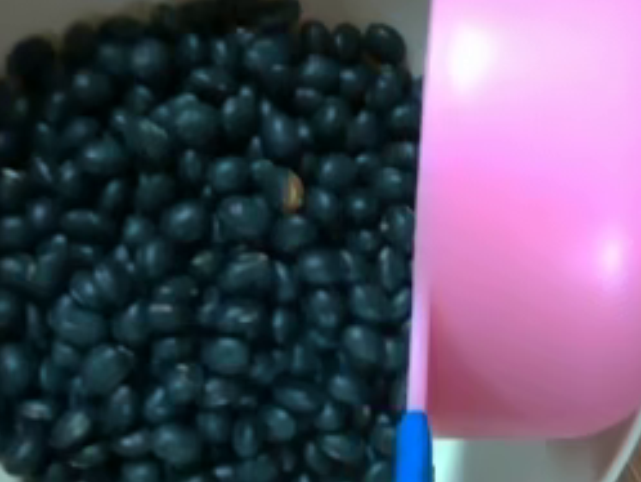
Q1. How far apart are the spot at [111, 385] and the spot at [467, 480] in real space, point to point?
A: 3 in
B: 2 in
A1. A

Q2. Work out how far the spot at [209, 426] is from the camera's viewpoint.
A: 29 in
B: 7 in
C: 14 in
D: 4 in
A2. B

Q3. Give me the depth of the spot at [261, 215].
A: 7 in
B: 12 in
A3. A

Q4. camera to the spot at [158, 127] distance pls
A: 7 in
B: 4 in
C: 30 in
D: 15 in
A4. A

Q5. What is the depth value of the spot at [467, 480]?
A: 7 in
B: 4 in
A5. A

